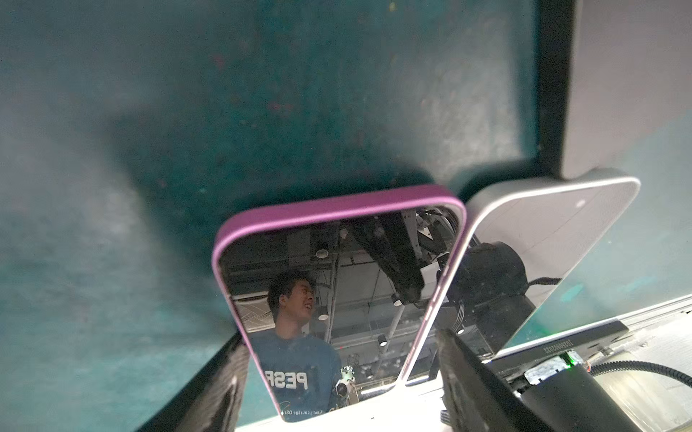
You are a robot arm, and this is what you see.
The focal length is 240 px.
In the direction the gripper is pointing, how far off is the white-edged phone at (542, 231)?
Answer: about 1.7 cm
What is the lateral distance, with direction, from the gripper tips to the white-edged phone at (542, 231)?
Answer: right 7.8 cm
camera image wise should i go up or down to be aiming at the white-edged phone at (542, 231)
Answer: up
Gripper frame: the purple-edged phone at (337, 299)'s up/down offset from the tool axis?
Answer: up 2.4 cm
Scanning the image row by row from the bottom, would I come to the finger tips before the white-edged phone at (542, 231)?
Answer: yes
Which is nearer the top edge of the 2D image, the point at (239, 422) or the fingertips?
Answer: the fingertips
